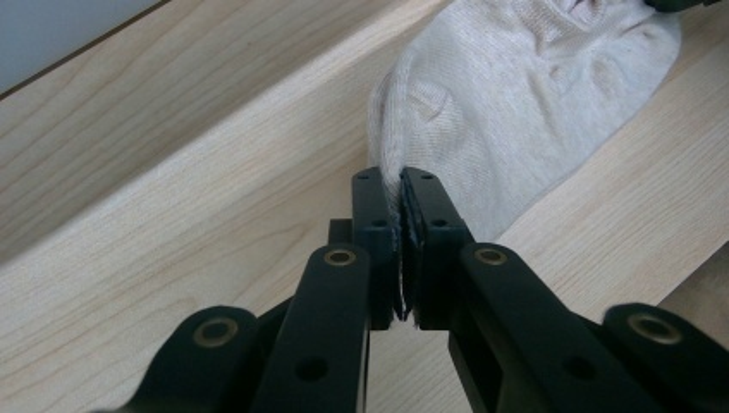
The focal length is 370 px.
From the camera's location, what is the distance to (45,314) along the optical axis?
12.5 centimetres

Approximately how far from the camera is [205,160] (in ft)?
0.45

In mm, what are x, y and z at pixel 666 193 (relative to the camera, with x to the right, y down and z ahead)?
(143, -6, 175)

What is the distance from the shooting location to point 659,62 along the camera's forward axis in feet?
0.54

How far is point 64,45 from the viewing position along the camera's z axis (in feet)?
0.39

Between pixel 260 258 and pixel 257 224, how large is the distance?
0.01 meters

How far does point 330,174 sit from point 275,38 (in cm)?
5.6

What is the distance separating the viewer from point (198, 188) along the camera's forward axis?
0.444ft

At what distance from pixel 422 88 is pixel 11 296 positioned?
158mm

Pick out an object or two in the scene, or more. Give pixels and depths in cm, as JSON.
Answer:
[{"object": "sock", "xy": [514, 95], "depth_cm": 15.1}, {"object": "table", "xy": [172, 162], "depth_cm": 13.4}]

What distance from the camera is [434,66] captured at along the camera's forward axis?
5.56 inches

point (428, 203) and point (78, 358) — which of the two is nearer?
point (428, 203)

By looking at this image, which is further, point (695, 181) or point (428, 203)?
point (695, 181)

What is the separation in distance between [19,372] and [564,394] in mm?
163

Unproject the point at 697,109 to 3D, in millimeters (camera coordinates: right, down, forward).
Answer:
(161, -47, 179)

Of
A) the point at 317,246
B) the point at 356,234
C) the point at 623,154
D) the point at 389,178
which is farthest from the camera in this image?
the point at 623,154

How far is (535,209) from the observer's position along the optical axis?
162mm

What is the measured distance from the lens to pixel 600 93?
0.16 metres
